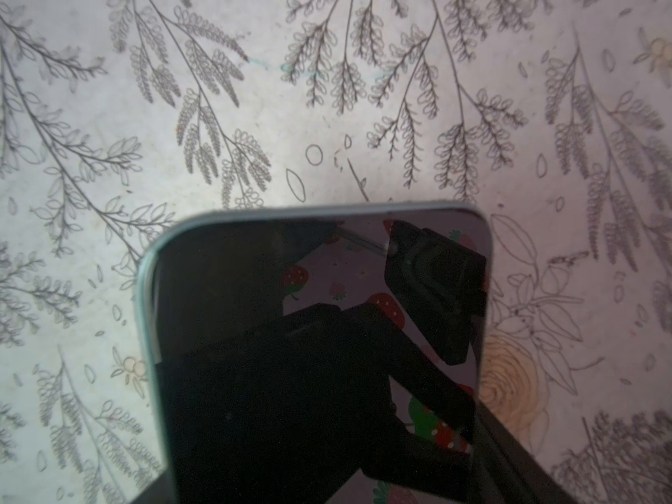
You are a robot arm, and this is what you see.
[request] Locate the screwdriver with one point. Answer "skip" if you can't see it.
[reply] skip
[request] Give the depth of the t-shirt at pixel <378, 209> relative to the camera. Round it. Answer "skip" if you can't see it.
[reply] skip
